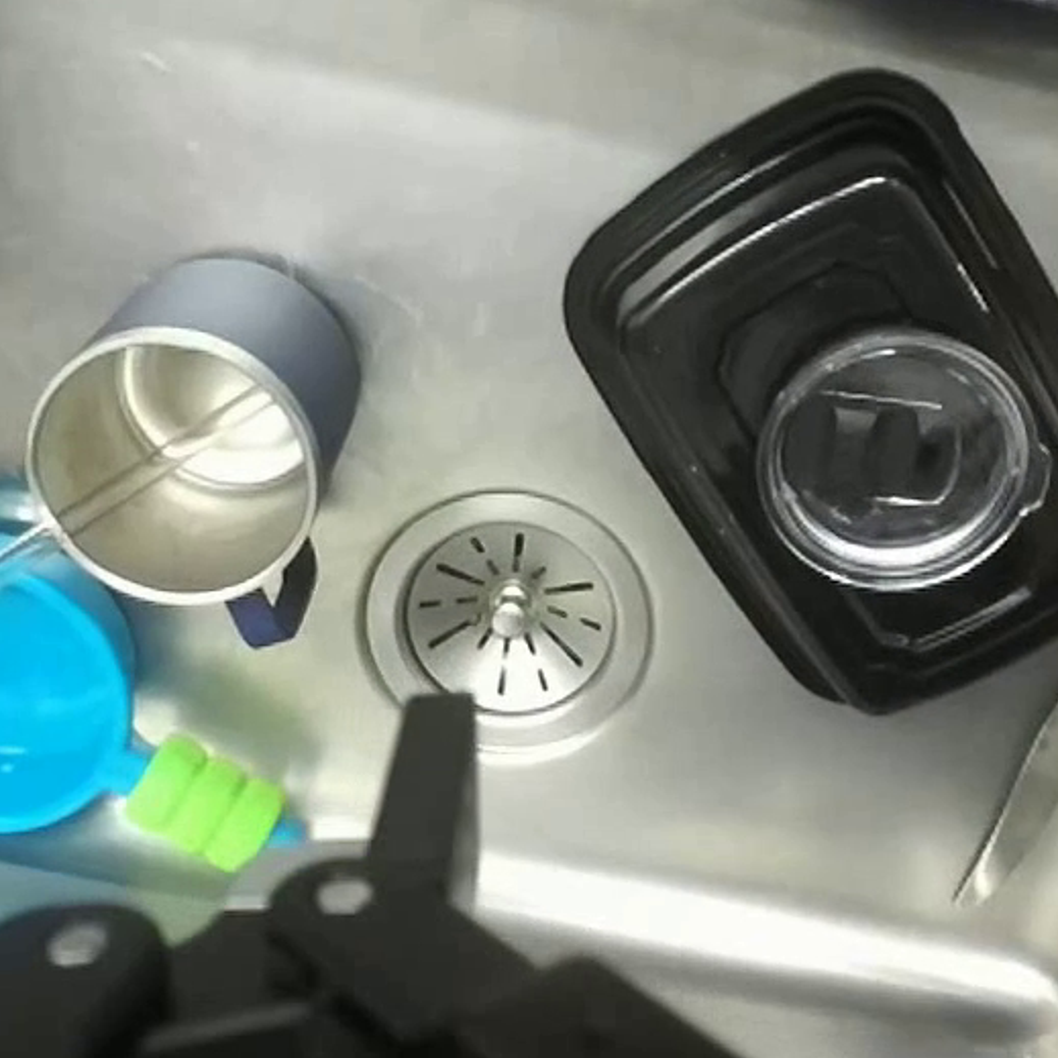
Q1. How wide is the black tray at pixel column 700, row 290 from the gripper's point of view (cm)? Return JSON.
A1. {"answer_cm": 14.7}

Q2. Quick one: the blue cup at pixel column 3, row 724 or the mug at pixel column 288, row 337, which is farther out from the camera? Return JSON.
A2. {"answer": "blue cup"}

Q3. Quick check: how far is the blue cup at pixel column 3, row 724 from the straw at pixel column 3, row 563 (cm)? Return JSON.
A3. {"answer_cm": 8.6}

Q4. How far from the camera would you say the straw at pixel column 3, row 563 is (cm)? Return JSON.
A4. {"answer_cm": 54.5}

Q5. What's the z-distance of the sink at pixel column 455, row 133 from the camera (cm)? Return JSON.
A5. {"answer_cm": 51.6}

